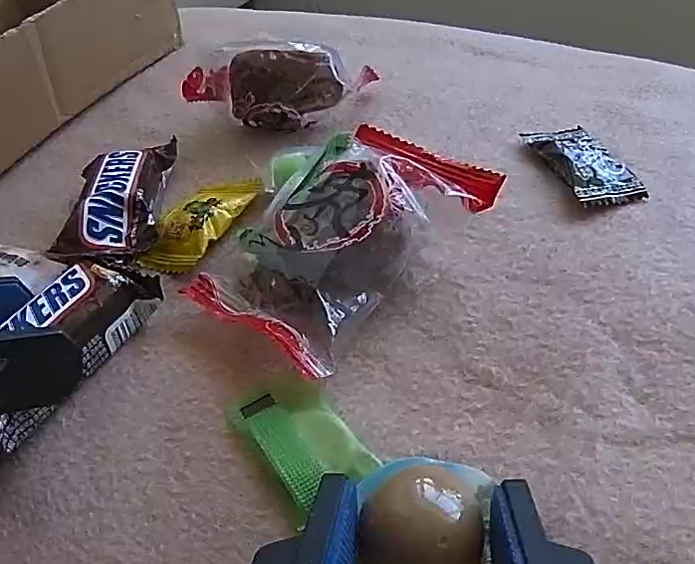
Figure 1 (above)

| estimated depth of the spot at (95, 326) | 16.3 cm. |
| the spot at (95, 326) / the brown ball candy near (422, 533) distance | 10.8 cm. |
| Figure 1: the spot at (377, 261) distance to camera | 16.8 cm. |
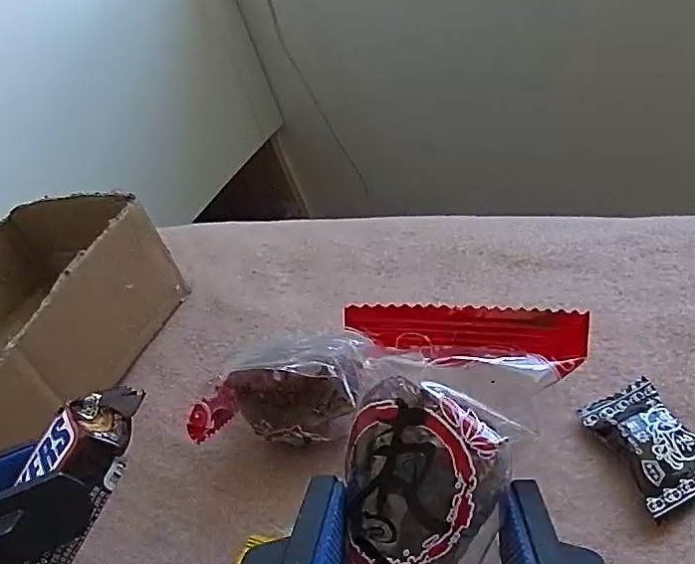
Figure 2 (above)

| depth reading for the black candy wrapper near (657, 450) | 16.2 cm. |
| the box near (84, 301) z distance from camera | 26.5 cm. |
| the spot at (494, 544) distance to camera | 10.7 cm. |
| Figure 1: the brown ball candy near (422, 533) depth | 10.7 cm. |
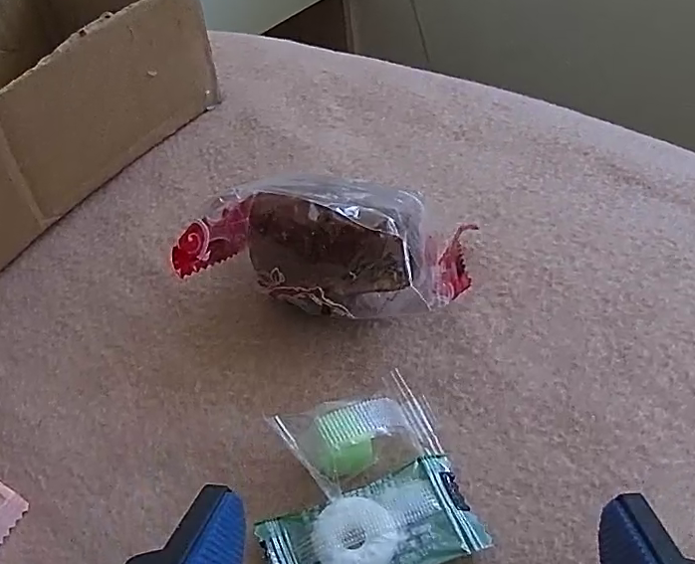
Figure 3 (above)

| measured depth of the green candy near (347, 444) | 12.8 cm. |
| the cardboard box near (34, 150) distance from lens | 19.5 cm. |
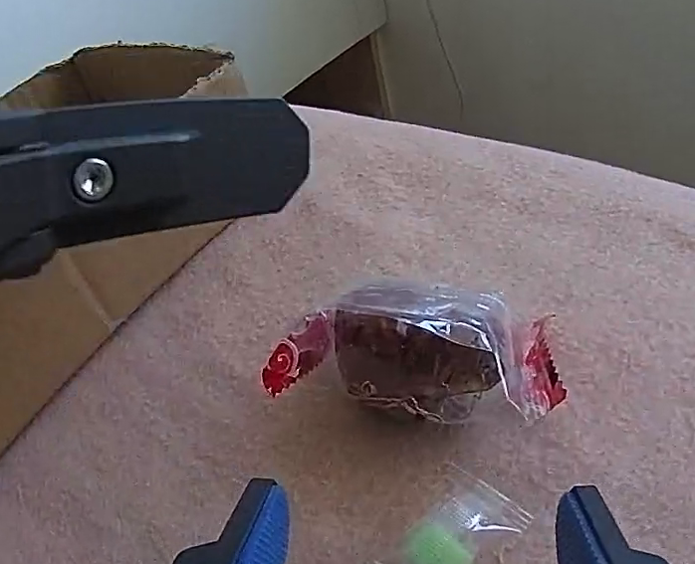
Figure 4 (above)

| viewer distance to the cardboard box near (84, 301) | 20.6 cm. |
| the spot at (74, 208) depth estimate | 7.0 cm. |
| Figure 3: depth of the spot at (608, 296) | 16.5 cm. |
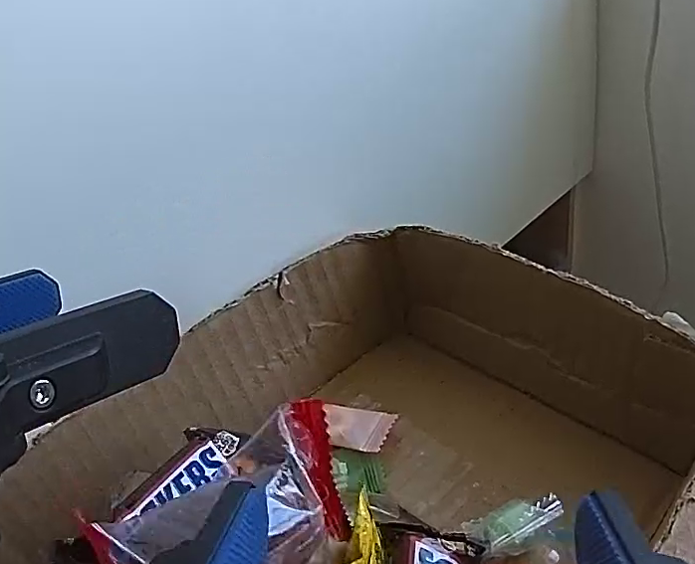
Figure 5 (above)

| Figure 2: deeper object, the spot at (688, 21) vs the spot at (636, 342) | The spot at (688, 21). |
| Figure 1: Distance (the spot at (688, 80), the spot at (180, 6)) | 60.8 cm. |
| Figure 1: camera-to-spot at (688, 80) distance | 26.1 cm. |
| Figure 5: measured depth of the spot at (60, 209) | 26.7 cm. |
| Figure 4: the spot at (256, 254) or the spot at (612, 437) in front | The spot at (612, 437). |
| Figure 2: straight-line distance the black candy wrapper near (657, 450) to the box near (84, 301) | 24.1 cm. |
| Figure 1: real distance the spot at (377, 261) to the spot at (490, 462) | 6.3 cm. |
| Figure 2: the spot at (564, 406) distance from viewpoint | 19.7 cm. |
